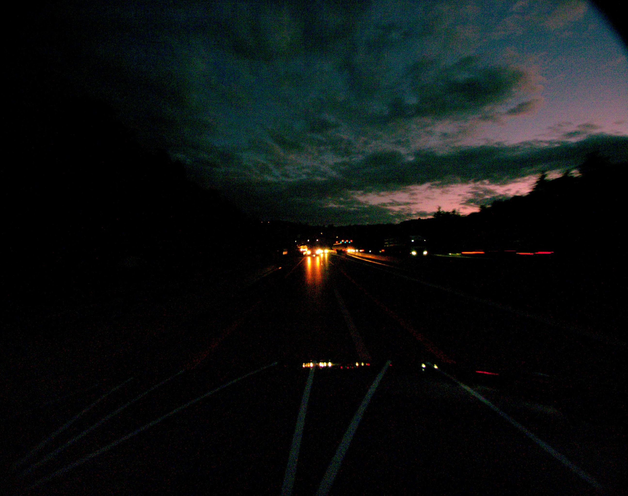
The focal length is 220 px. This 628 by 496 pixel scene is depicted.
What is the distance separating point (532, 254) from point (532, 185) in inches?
802

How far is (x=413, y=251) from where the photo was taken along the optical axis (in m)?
39.5

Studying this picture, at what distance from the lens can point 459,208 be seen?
229 ft

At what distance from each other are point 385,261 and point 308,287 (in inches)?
418

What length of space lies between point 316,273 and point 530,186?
1844 inches

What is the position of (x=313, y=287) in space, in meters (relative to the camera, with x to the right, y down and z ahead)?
(-0.09, 1.57, 9.42)

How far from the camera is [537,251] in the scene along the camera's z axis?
84.3ft

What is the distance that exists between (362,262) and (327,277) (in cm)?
1244

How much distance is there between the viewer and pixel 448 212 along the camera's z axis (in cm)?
7800

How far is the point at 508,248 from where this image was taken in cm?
2982

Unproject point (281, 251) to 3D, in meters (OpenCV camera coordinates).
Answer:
(-9.46, 0.32, 62.79)

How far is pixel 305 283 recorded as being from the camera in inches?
415

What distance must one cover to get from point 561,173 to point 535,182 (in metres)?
4.07

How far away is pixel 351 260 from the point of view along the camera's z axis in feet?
86.6

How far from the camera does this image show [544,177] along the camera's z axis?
37.5 meters

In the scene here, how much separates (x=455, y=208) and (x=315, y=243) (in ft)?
178

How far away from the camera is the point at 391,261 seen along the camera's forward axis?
16.5 meters

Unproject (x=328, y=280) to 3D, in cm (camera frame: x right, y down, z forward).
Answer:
(69, 154, 1149)
